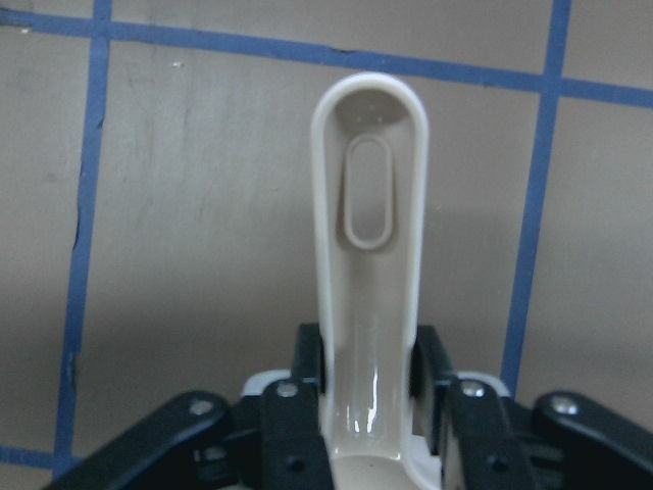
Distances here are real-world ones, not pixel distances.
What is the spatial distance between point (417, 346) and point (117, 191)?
0.187 metres

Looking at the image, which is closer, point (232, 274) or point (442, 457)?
point (442, 457)

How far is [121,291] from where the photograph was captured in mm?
252

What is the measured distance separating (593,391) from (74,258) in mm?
286

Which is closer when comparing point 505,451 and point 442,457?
point 505,451

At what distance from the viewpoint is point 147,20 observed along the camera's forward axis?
248 millimetres

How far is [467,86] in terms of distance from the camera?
0.248 meters

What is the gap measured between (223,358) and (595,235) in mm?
208

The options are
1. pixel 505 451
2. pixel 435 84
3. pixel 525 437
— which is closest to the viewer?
pixel 505 451

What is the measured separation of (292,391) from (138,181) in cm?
18.5

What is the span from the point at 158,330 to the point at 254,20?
6.76 inches

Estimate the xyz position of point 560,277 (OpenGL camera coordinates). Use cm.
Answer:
(12.2, -1.8, -25.0)

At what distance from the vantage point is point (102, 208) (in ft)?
0.826

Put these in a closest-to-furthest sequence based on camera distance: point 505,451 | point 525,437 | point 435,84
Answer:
point 505,451
point 525,437
point 435,84

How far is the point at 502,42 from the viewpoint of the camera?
247 millimetres

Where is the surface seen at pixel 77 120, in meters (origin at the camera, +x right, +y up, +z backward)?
(-0.135, 0.065, -0.250)

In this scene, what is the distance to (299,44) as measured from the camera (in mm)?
248

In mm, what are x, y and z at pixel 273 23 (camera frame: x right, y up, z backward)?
(-30, 115, -248)

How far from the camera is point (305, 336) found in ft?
0.462

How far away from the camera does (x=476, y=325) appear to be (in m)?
0.250

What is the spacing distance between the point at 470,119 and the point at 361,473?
0.179 metres

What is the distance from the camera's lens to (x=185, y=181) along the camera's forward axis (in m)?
0.251

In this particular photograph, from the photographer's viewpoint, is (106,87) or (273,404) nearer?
(273,404)
